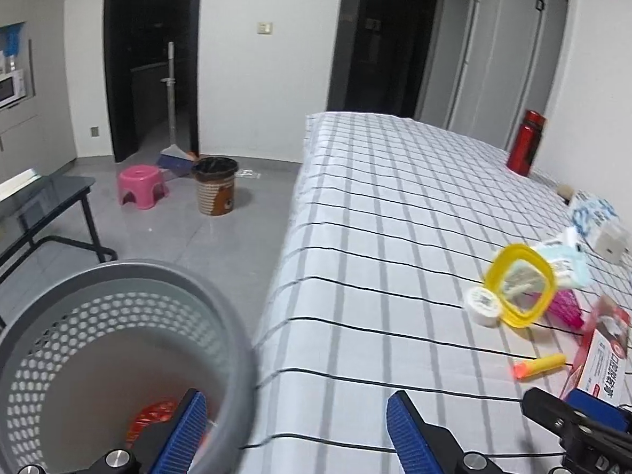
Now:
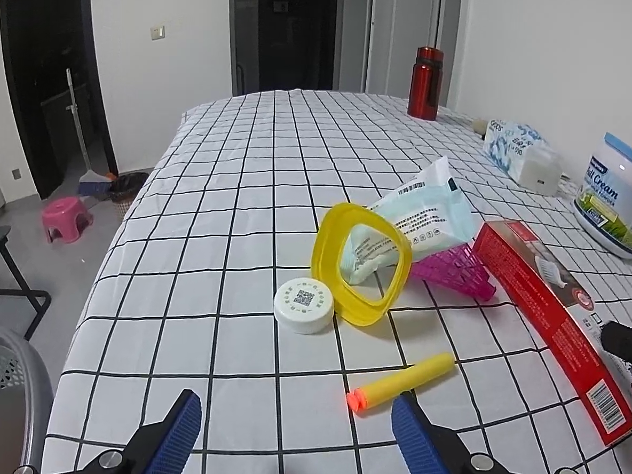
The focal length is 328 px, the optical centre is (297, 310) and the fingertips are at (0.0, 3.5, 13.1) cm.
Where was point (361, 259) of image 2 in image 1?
[511, 284]
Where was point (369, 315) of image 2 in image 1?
[519, 322]
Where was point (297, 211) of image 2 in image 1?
[455, 236]
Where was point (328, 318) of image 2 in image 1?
[497, 318]
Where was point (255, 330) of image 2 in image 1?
[452, 316]
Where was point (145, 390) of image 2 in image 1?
[382, 343]
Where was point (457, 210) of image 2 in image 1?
[580, 265]
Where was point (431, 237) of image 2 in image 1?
[564, 279]
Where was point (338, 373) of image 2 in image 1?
[505, 354]
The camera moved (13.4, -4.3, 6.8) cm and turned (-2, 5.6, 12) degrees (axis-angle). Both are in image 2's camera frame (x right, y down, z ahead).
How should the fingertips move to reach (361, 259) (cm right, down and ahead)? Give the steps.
Match in image 1: (511, 284)
Lens distortion: too large to triangulate
Depth by eye ≈ 23.0 cm
Right of the camera = (x − centre x) × depth ÷ focal length = (361 − 297) × 23.0 ÷ 328 = 4.5 cm
Down from the camera = (y − centre y) × depth ÷ focal length = (259 − 310) × 23.0 ÷ 328 = -3.6 cm
Offset = (right, down, depth) − fingertips = (4.5, -3.6, 23.0) − (0.0, 3.5, 13.1) = (4.5, -7.1, 9.9) cm
Between the fingers? no
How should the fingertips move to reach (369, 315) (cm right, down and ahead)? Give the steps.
Match in image 1: (519, 322)
Lens distortion: too large to triangulate
Depth by eye ≈ 20.7 cm
Right of the camera = (x − centre x) × depth ÷ focal length = (369 − 297) × 20.7 ÷ 328 = 4.5 cm
Down from the camera = (y − centre y) × depth ÷ focal length = (315 − 310) × 20.7 ÷ 328 = 0.3 cm
Offset = (right, down, depth) − fingertips = (4.5, 0.3, 20.7) − (0.0, 3.5, 13.1) = (4.5, -3.2, 7.6) cm
Between the fingers? no
